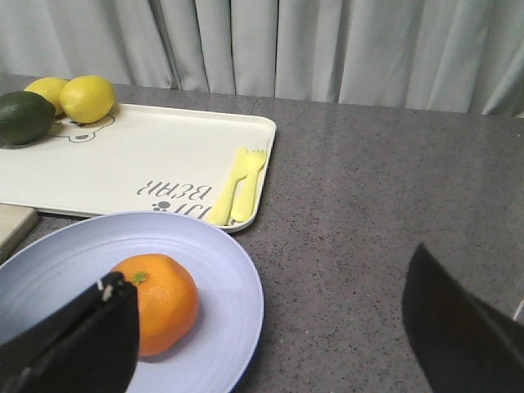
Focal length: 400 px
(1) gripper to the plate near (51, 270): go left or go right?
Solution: left
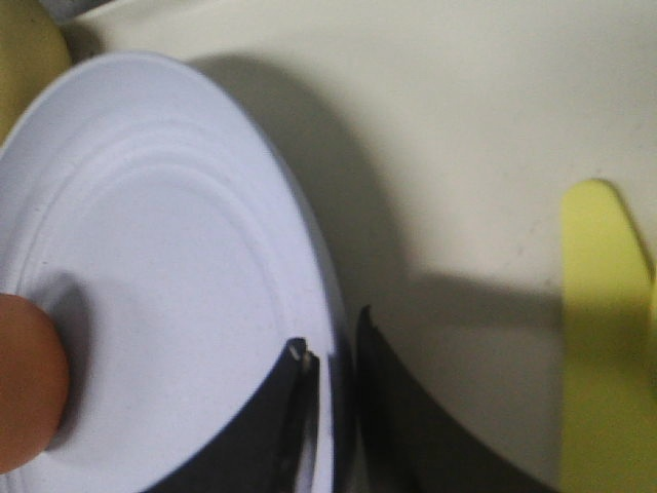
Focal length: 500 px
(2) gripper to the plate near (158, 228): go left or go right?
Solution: left
